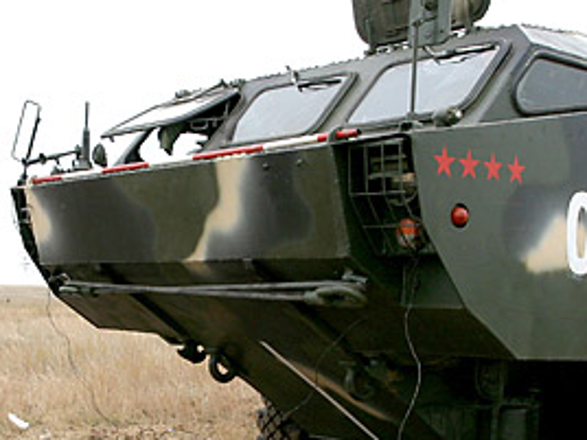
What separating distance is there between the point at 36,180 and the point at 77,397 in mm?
5248

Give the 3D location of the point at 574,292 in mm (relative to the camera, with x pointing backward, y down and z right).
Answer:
(-4134, 242, 926)

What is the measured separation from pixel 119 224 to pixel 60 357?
7730 millimetres

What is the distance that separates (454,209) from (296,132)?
1458mm

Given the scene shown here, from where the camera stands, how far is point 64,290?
513 centimetres

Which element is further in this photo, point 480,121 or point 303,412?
point 303,412

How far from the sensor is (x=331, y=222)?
12.5 ft

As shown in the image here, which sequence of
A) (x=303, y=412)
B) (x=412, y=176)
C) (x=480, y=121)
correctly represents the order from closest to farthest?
1. (x=412, y=176)
2. (x=480, y=121)
3. (x=303, y=412)

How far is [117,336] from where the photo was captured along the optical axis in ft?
47.1

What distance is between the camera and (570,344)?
4120 millimetres

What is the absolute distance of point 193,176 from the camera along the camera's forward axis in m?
4.19

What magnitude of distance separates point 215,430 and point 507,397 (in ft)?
16.0

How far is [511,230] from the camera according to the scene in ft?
12.8

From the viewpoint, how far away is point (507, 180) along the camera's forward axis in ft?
12.9

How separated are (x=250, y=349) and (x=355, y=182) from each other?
4.20 ft

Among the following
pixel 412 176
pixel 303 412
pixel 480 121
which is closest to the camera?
pixel 412 176

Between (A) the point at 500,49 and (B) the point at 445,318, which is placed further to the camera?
(A) the point at 500,49

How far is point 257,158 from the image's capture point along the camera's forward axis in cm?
395

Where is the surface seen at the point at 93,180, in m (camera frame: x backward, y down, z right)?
(-4.56, -0.15, -0.75)

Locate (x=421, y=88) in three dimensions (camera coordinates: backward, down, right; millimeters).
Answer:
(-4746, -495, 481)

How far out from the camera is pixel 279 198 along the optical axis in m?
3.93

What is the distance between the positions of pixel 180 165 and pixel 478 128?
1019 mm

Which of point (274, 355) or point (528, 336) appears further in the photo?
point (274, 355)
